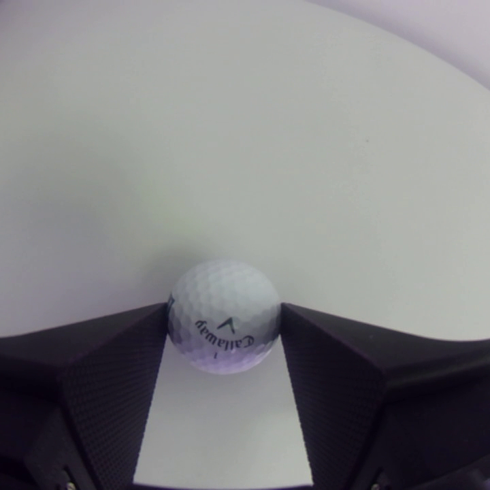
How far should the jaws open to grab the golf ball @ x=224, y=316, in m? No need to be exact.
0.05 m

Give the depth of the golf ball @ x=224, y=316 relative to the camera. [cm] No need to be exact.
12 cm

